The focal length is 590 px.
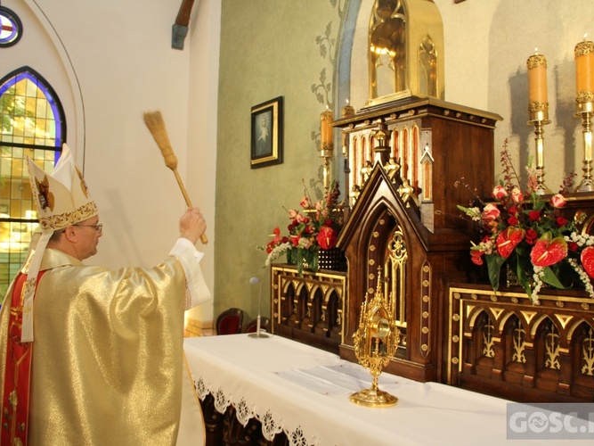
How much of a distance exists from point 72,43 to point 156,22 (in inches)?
41.7

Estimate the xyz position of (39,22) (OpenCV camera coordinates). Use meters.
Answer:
(-2.99, -2.32, 6.85)

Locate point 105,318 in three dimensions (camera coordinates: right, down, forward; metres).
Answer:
(-0.77, 0.38, 2.37)

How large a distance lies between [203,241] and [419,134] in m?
1.17

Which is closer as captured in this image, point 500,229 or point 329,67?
point 500,229

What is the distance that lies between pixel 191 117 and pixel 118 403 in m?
5.35

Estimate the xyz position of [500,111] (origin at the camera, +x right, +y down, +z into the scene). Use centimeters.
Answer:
(117, -64, 342)

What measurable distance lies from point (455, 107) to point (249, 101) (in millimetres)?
3639

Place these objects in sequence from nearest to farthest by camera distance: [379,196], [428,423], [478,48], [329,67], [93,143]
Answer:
1. [428,423]
2. [379,196]
3. [478,48]
4. [329,67]
5. [93,143]

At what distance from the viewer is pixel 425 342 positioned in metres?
2.64

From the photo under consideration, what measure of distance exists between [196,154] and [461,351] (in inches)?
201

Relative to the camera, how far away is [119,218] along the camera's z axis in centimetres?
707

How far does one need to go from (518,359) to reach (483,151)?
1.08 metres

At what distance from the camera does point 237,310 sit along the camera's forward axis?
585 centimetres

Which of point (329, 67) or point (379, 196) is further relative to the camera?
point (329, 67)

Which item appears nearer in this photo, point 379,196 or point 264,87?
point 379,196

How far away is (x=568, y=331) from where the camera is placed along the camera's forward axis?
7.12 feet

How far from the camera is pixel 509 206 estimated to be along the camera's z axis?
244 centimetres

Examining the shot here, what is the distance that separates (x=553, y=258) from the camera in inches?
84.7

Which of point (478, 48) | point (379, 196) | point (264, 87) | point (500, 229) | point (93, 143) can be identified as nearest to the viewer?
point (500, 229)

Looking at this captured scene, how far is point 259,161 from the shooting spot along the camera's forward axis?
583cm

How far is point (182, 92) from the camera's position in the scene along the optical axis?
24.4 feet

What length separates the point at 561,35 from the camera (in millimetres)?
3102
